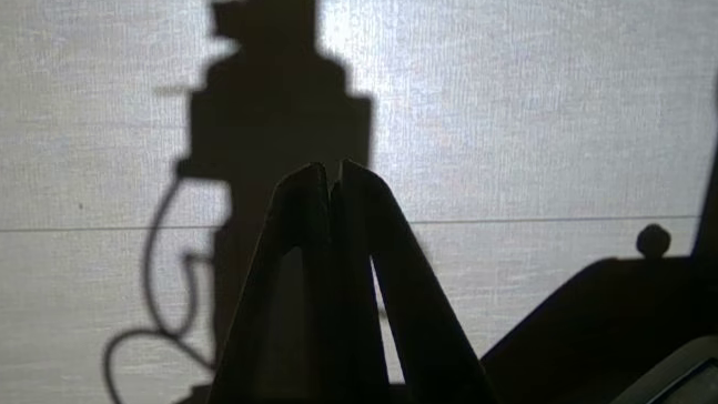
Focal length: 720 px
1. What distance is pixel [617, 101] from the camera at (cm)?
It's about 55.7 cm away.
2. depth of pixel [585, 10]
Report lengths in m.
It's roughly 0.542 m from the lens.
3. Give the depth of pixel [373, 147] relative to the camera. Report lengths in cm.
The camera is 54.5 cm from pixel [373, 147].
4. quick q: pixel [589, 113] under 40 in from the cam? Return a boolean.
true
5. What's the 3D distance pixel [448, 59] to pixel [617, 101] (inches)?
Looks like 5.0 in.
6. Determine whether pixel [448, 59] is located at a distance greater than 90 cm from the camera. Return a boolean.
false
